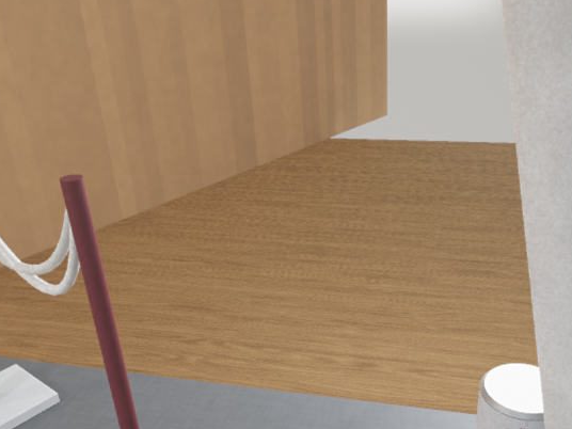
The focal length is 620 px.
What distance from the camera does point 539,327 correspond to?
27.9 cm

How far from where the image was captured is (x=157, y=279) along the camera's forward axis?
2.778 meters

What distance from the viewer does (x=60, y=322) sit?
2.485m

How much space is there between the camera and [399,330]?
7.375ft

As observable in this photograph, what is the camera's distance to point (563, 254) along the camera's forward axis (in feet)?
0.805

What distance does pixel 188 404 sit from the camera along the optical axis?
2.250 feet

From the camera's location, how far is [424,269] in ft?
8.792

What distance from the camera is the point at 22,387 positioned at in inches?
28.18

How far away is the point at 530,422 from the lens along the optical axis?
0.470 meters
